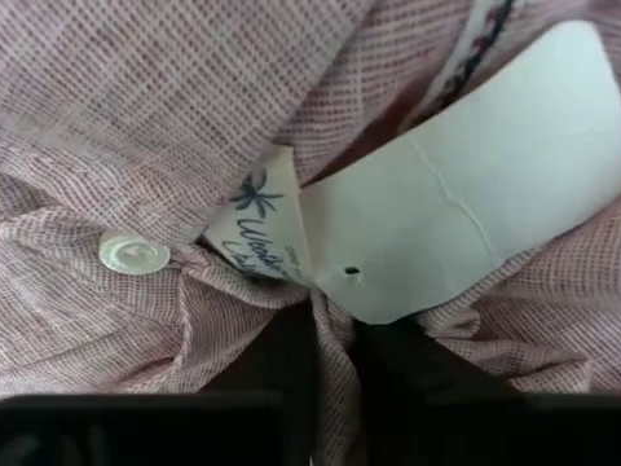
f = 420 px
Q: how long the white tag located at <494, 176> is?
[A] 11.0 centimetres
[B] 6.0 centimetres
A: B
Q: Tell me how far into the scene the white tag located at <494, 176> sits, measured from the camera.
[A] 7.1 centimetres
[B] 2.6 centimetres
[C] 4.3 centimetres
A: A
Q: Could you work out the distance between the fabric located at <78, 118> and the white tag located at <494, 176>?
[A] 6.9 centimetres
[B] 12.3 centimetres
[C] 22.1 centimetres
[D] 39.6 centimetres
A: A
